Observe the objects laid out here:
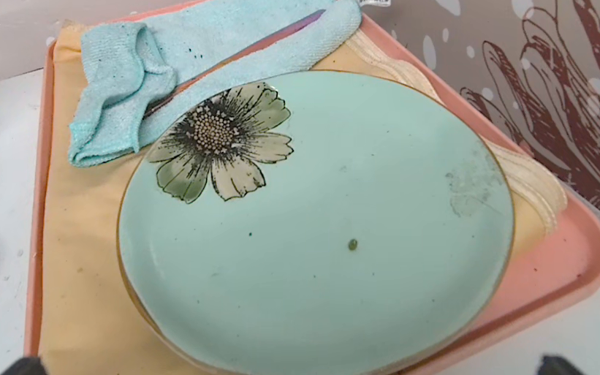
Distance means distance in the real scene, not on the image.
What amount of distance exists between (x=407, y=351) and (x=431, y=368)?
2.2cm

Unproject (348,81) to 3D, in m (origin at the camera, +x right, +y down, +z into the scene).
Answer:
(0.033, -0.069, 0.330)

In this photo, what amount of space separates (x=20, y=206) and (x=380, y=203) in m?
0.22

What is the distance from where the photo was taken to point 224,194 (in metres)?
0.28

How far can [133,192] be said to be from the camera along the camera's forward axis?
26.6cm

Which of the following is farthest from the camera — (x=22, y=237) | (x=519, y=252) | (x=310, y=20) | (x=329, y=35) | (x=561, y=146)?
(x=310, y=20)

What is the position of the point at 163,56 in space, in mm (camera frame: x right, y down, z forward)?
(-111, -100, 385)

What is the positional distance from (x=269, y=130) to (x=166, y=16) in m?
0.17

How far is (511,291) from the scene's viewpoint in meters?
0.24

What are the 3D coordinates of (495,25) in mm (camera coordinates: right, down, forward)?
(146, -114, 359)

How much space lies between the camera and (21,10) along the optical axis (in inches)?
16.73

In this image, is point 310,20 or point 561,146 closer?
point 561,146

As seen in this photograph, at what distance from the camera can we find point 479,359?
22.4cm

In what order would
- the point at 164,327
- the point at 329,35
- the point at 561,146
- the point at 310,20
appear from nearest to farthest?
the point at 164,327 < the point at 561,146 < the point at 329,35 < the point at 310,20

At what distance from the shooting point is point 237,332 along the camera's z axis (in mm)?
222

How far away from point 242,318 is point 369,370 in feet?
0.20

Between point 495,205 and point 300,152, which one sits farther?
point 300,152

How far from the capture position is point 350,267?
244 mm

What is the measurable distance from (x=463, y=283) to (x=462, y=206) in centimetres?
4.7

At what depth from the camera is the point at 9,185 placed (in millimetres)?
320

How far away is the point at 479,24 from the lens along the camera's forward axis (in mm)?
374

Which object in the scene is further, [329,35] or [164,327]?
[329,35]

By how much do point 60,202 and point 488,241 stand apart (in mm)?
229
